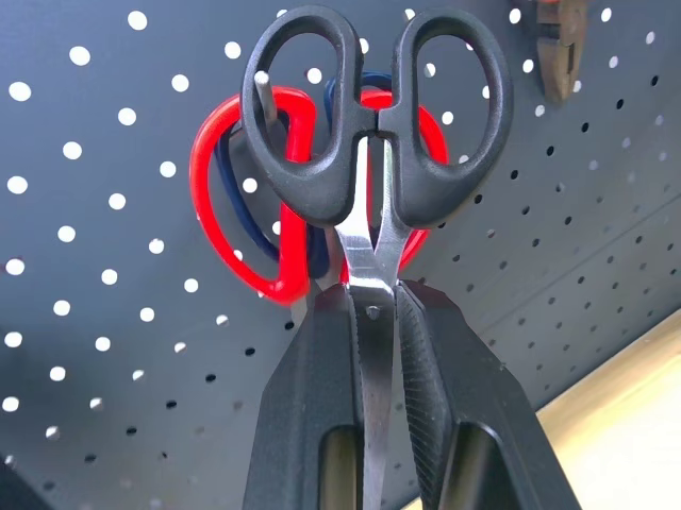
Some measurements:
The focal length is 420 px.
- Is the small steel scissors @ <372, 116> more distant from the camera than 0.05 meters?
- Yep.
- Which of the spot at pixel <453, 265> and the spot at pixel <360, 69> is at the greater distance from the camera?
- The spot at pixel <453, 265>.
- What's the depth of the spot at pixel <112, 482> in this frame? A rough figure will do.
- Around 0.21 meters.
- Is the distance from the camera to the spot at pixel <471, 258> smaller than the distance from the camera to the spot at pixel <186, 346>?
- Nope.
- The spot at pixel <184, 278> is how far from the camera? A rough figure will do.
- Around 0.18 meters.
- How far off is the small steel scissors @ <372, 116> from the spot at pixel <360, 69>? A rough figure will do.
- Around 0.01 meters.
